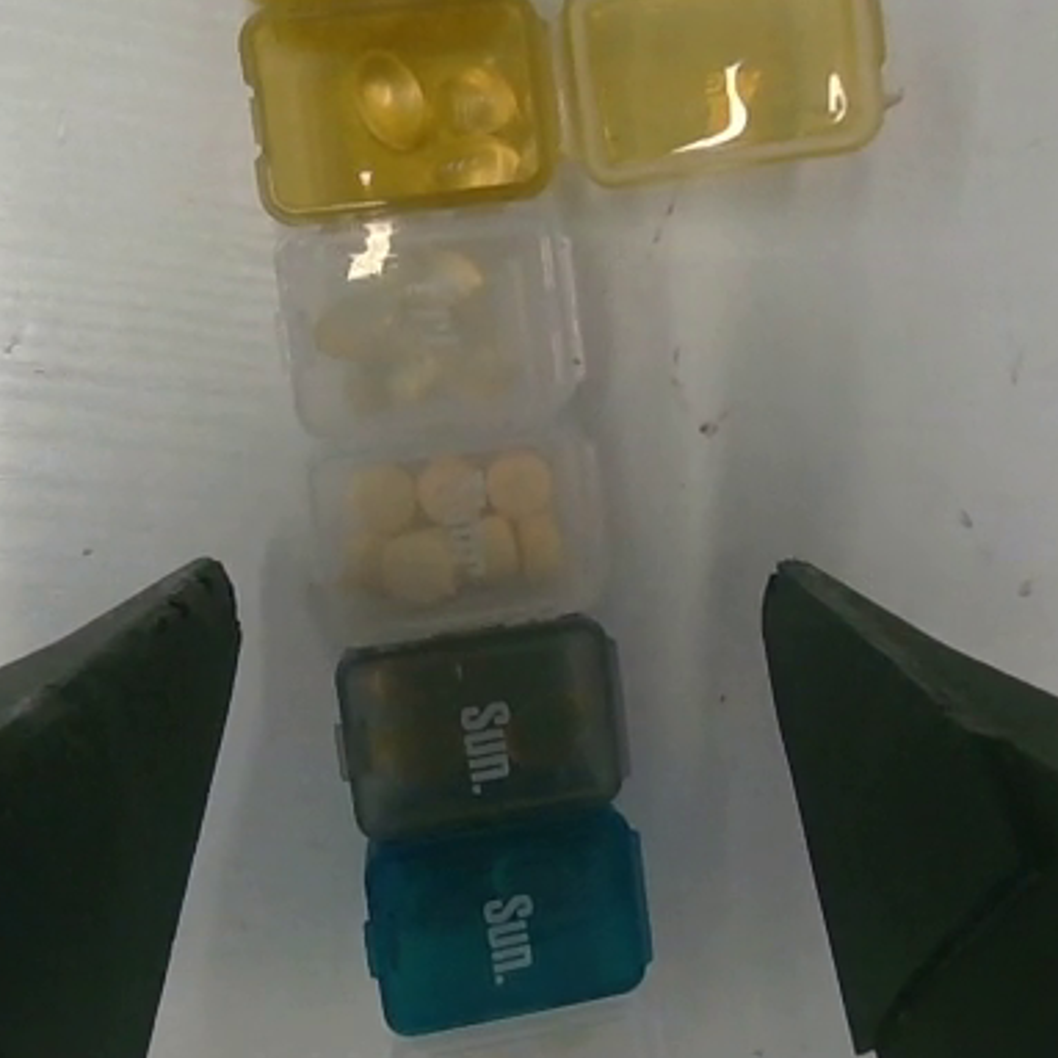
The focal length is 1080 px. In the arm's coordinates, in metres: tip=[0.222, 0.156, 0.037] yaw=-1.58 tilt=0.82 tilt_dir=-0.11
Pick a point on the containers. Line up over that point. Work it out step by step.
Containers: pixel (454, 520)
Where the gripper would land: (502, 585)
Offset right in the picture ≈ -0.006 m
Offset up in the picture ≈ 0.009 m
Picture right, in the arm's axes = (cos(yaw), sin(yaw)) = (cos(-1.58), sin(-1.58)) = (-0.009, -1.000)
Picture up, in the arm's axes = (-sin(yaw), cos(yaw)) = (1.000, -0.009)
Move = offset right * picture right + offset up * picture up = -0.006 * (-0.009, -1.000) + 0.009 * (1.000, -0.009) = (0.009, 0.006) m
Target = tip + move = (0.222, 0.156) + (0.009, 0.006) = (0.231, 0.162) m
Length of the move = sqrt(0.009^2 + 0.006^2) = 0.011 m
Already lined up (within 0.02 m)? 0.011 < 0.02, so yes
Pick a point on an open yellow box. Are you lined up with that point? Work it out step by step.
Open yellow box: pixel (399, 114)
Where the gripper would land: (502, 585)
Offset right in the picture ≈ -0.014 m
Offset up in the picture ≈ 0.064 m
Picture right, in the arm's axes = (cos(yaw), sin(yaw)) = (cos(-1.58), sin(-1.58)) = (-0.009, -1.000)
Picture up, in the arm's axes = (-sin(yaw), cos(yaw)) = (1.000, -0.009)
Move = offset right * picture right + offset up * picture up = -0.014 * (-0.009, -1.000) + 0.064 * (1.000, -0.009) = (0.064, 0.013) m
Target = tip + move = (0.222, 0.156) + (0.064, 0.013) = (0.286, 0.169) m
Length of the move = sqrt(0.064^2 + 0.013^2) = 0.065 m
Lined up (within 0.02 m)? 0.065 >= 0.02, so no
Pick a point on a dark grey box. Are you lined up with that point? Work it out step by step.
Dark grey box: pixel (482, 727)
Where the gripper would land: (502, 585)
Offset right in the picture ≈ -0.003 m
Offset up in the picture ≈ -0.019 m
Picture right, in the arm's axes = (cos(yaw), sin(yaw)) = (cos(-1.58), sin(-1.58)) = (-0.009, -1.000)
Picture up, in the arm's axes = (-sin(yaw), cos(yaw)) = (1.000, -0.009)
Move = offset right * picture right + offset up * picture up = -0.003 * (-0.009, -1.000) + (-0.019) * (1.000, -0.009) = (-0.019, 0.003) m
Target = tip + move = (0.222, 0.156) + (-0.019, 0.003) = (0.203, 0.159) m
Length of the move = sqrt((-0.019)^2 + 0.003^2) = 0.019 m
Lined up (within 0.02 m)? 0.019 < 0.02, so yes
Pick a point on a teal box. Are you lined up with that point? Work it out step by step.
Teal box: pixel (509, 926)
Where the gripper would land: (502, 585)
Offset right in the picture ≈ 0.001 m
Offset up in the picture ≈ -0.047 m
Picture right, in the arm's axes = (cos(yaw), sin(yaw)) = (cos(-1.58), sin(-1.58)) = (-0.009, -1.000)
Picture up, in the arm's axes = (-sin(yaw), cos(yaw)) = (1.000, -0.009)
Move = offset right * picture right + offset up * picture up = 0.001 * (-0.009, -1.000) + (-0.047) * (1.000, -0.009) = (-0.047, -0.001) m
Target = tip + move = (0.222, 0.156) + (-0.047, -0.001) = (0.175, 0.155) m
Length of the move = sqrt((-0.047)^2 + (-0.001)^2) = 0.047 m
Lined up (within 0.02 m)? 0.047 >= 0.02, so no
